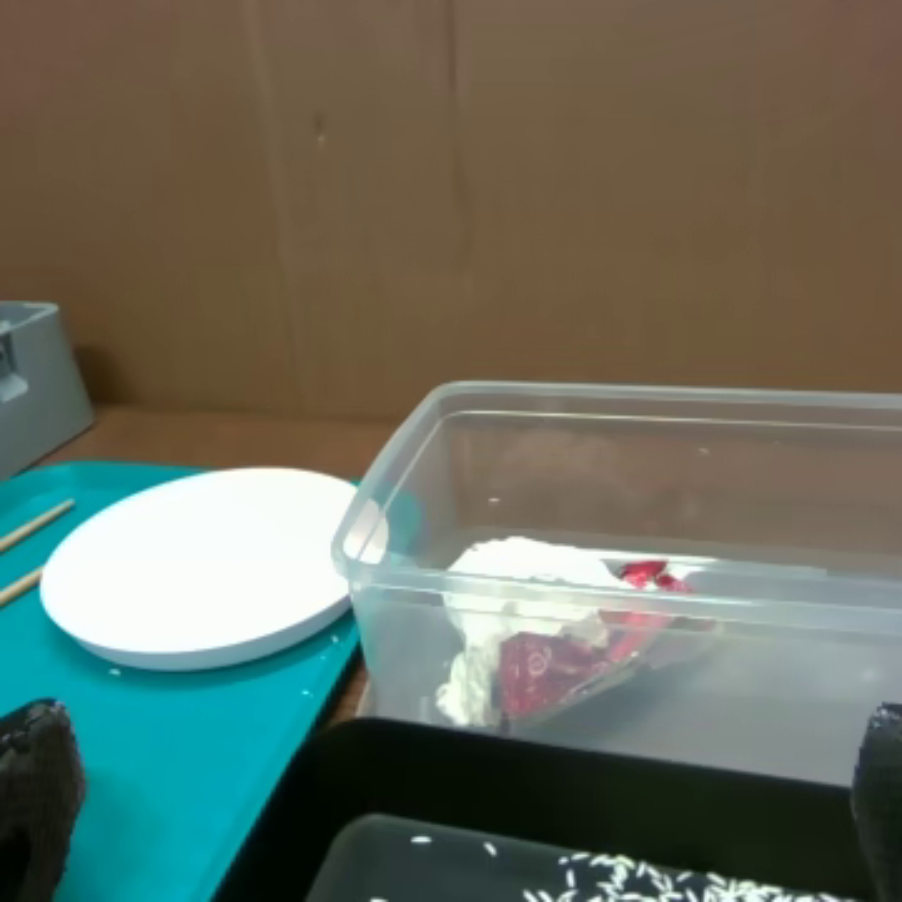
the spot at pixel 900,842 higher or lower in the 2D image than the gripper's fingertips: lower
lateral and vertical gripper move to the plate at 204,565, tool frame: left by 151 millimetres; down by 183 millimetres
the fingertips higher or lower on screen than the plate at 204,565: lower
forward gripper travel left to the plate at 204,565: 322 millimetres
